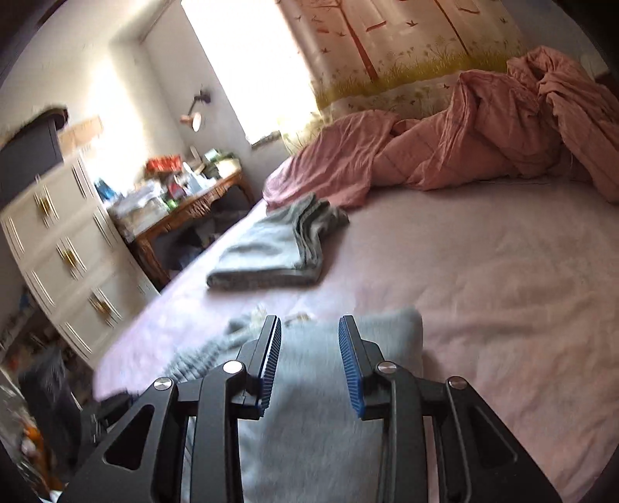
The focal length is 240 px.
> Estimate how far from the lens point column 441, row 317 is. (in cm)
Its depth is about 25.3 cm.
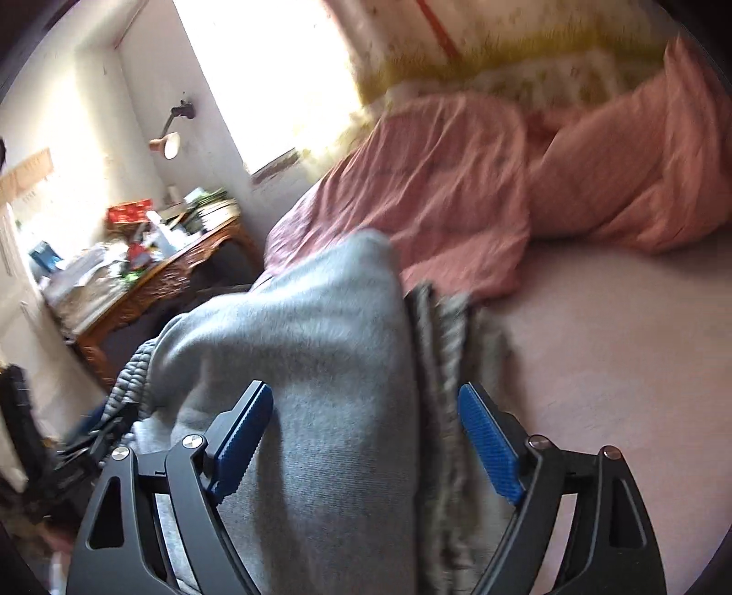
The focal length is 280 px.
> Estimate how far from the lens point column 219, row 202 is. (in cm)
Its depth is about 106.3 cm.
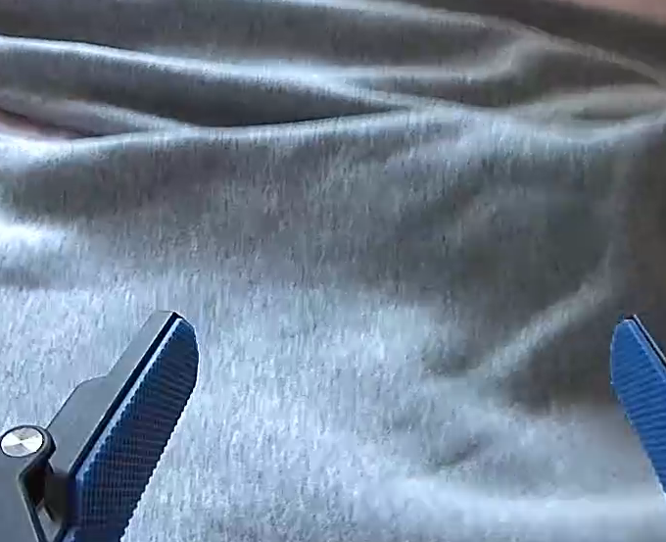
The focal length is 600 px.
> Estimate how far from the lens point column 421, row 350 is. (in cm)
Its depth is about 18.4 cm.
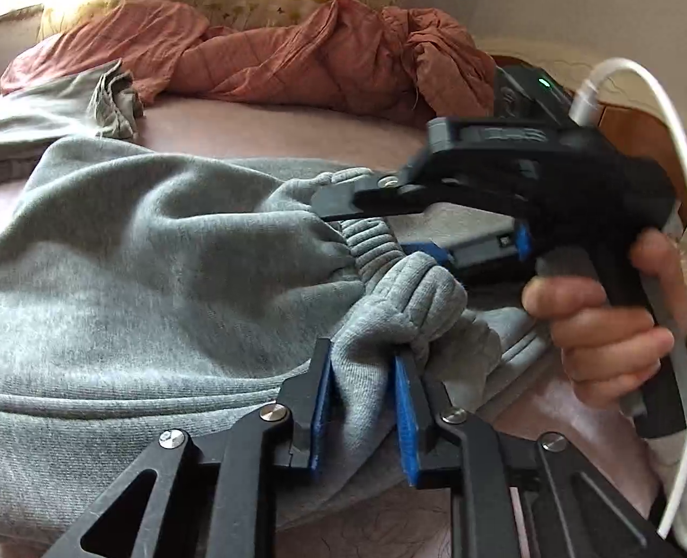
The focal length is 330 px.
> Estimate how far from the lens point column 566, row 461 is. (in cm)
Its depth is about 5.3 cm.
